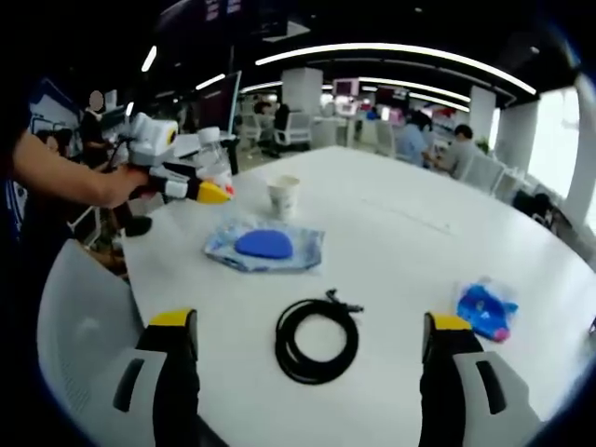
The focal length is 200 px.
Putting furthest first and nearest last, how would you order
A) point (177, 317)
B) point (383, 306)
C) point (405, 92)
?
1. point (405, 92)
2. point (383, 306)
3. point (177, 317)

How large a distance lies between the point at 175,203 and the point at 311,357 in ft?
1.84

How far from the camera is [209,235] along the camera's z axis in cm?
38.6

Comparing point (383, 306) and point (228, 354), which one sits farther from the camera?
point (383, 306)

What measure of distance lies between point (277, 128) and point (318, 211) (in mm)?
2990

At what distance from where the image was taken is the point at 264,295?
0.27m

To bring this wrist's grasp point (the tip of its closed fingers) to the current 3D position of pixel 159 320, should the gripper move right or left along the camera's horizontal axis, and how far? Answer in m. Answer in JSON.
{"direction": "left", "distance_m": 0.088}

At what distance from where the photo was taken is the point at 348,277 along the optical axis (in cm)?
30.5

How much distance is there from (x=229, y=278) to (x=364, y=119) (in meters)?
5.34

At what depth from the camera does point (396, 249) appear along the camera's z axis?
1.181 ft

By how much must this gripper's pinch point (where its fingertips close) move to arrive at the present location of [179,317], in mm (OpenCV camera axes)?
(-79, -7, -47)

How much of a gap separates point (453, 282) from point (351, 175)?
51.9 centimetres

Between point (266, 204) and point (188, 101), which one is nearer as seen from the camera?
point (266, 204)

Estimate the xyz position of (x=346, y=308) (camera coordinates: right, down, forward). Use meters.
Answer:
(0.052, 0.106, 0.237)

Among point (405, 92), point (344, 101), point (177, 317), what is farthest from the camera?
point (344, 101)

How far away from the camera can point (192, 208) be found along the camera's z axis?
481 mm

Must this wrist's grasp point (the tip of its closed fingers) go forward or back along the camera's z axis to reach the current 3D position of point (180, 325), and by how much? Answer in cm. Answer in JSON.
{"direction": "back", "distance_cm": 5.4}

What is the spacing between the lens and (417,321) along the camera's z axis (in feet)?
0.75

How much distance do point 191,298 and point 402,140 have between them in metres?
2.34

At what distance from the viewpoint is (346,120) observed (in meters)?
3.30

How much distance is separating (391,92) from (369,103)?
2.17 meters

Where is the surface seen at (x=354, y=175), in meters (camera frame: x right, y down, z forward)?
(0.174, -0.188, 0.696)

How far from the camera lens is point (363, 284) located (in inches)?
11.46

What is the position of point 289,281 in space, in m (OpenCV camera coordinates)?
(-0.027, 0.085, 0.296)

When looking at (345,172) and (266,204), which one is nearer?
(266,204)

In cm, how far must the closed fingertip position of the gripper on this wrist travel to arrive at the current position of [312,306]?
13.1

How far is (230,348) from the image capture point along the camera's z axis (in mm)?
198
